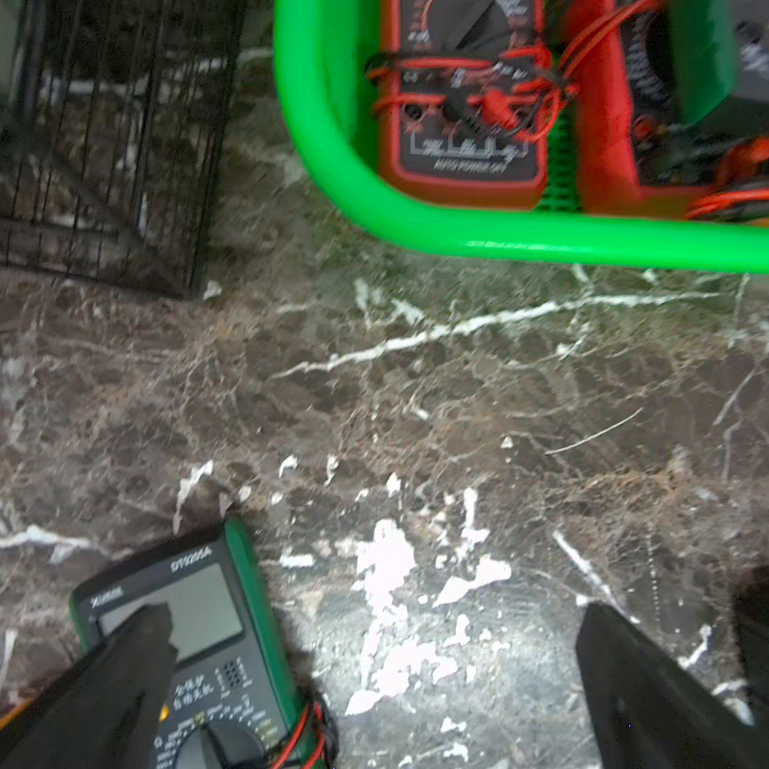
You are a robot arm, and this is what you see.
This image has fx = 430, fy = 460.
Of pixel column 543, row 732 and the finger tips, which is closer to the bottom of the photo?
pixel column 543, row 732
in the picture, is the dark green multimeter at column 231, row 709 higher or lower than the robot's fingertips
lower
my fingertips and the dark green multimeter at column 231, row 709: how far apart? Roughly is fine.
17 centimeters
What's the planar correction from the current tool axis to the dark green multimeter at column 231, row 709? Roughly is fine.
left by 7 centimeters, then down by 14 centimeters
